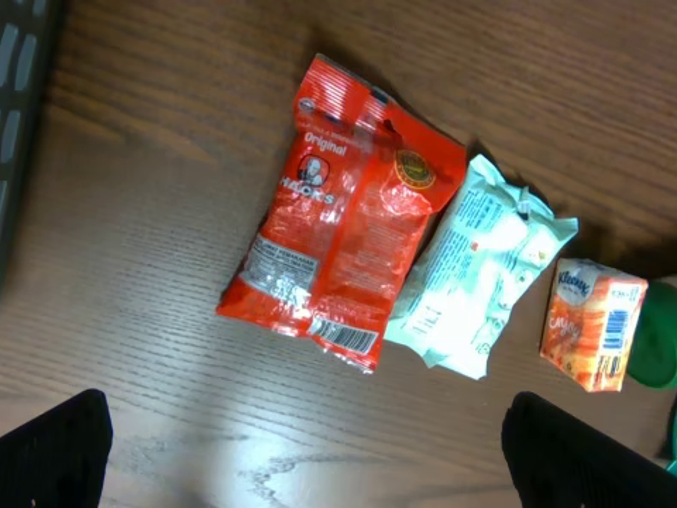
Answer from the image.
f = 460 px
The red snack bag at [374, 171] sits 18.8cm from the gripper's fingertips.
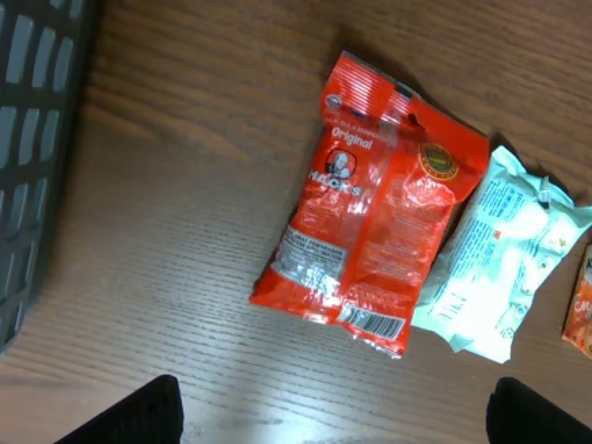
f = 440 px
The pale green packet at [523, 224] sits 22.9cm from the gripper's fingertips.
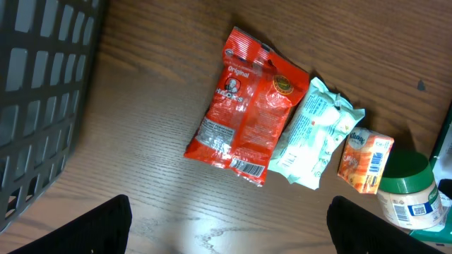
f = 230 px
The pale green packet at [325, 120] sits 22.9cm from the gripper's fingertips.
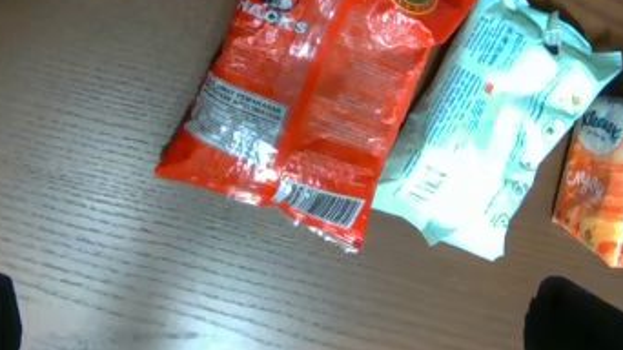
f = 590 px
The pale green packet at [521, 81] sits 22.9cm from the gripper's fingertips.
